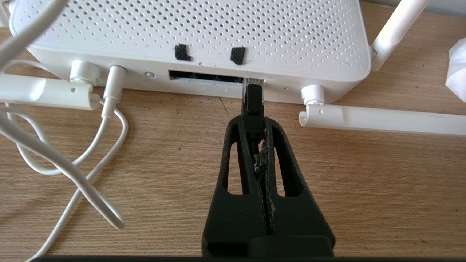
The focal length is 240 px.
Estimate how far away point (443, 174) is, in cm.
18.0
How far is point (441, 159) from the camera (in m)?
0.185
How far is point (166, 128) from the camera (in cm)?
16.0
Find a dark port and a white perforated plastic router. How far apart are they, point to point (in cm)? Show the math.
Dark port: at (177, 75), depth ≈ 15.4 cm
White perforated plastic router: at (301, 35), depth ≈ 15.5 cm
Difference in the image plane ≈ 8.5 cm
Depth difference = 15.5 − 15.4 = 0.1 cm
Distance = √(difference in the image plane² + depth difference²) = √(8.5² + 0.1²) = 8.5 cm
